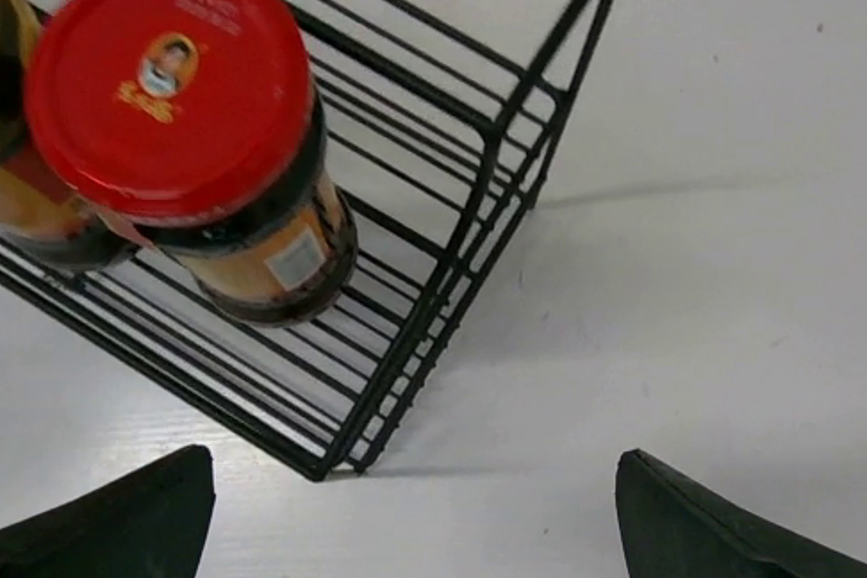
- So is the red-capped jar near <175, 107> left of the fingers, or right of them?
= left
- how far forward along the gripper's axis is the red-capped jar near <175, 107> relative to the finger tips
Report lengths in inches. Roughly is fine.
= 3
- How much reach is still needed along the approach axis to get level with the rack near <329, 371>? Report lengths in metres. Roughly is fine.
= 0.20
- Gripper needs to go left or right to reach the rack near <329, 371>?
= left
